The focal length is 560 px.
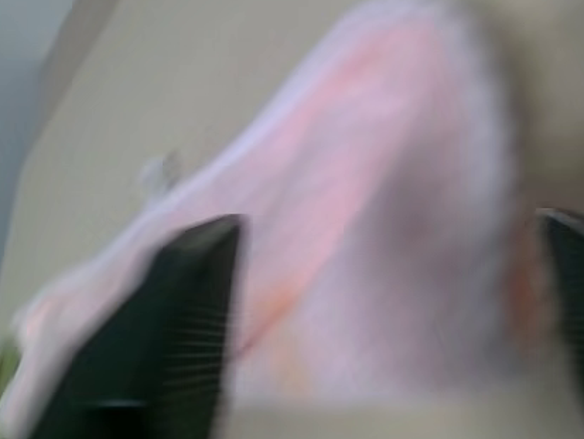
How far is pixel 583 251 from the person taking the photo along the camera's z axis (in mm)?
83

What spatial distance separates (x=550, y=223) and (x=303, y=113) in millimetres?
109

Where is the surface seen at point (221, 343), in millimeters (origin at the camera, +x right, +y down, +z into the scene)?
(-11, 19, 87)

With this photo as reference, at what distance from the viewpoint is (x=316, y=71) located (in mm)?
187

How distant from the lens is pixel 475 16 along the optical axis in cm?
13.3

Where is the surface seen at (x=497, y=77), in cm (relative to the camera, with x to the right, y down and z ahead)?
(4.8, -3.3, 12.6)

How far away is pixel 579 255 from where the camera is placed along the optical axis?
0.084 meters

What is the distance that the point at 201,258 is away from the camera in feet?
0.270

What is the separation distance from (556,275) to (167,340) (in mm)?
64

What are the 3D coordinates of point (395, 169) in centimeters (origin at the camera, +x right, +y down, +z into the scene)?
(2.6, -1.3, 13.9)

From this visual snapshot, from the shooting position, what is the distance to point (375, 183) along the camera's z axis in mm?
144

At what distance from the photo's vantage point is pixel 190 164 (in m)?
0.286

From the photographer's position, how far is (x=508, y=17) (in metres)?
0.127

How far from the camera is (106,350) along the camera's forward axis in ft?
0.222
